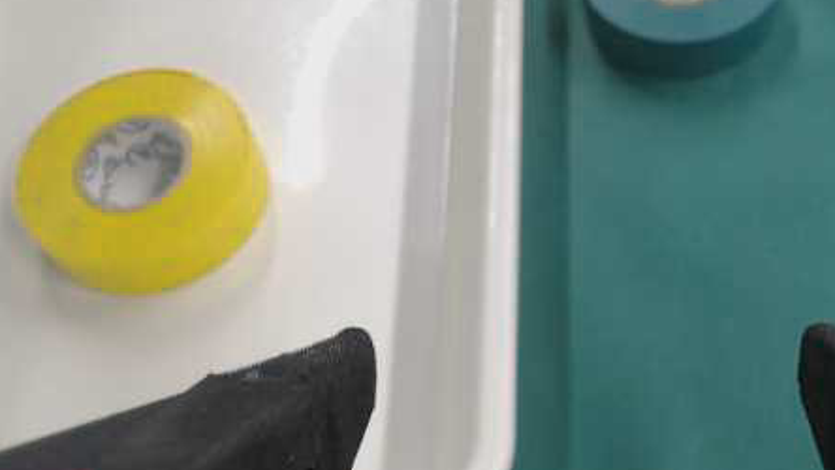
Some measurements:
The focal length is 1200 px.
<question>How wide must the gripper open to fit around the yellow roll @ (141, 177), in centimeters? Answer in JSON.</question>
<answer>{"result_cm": 7}</answer>
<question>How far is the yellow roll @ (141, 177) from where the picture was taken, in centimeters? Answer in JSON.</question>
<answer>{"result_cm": 39}</answer>
